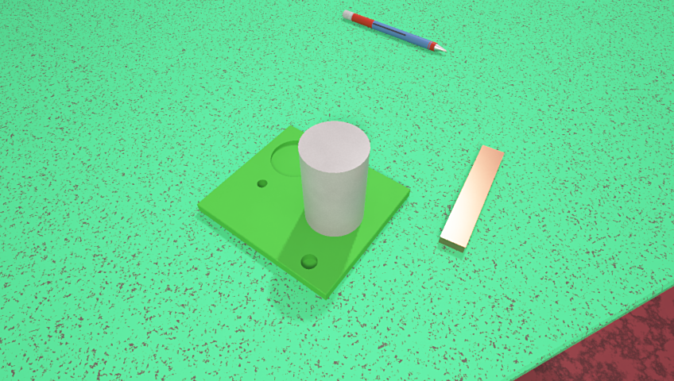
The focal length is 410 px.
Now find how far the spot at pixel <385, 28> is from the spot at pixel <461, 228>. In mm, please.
256
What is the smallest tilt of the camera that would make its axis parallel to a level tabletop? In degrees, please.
52
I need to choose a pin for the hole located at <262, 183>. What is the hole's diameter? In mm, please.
8
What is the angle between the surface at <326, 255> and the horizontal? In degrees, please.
0
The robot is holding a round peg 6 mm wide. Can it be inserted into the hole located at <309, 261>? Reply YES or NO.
YES.
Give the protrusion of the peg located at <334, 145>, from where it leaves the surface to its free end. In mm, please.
66
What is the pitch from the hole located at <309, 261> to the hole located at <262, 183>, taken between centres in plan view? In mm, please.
75
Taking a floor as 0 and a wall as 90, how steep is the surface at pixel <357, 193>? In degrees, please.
90
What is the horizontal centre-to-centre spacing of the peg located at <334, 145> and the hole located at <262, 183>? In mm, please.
59
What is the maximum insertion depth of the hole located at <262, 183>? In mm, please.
5
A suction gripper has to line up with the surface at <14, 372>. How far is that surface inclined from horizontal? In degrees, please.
0
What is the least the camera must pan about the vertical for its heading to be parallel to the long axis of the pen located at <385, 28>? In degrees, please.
55
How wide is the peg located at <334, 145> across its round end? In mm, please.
41
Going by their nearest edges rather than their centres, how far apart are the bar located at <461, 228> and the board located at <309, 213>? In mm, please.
33
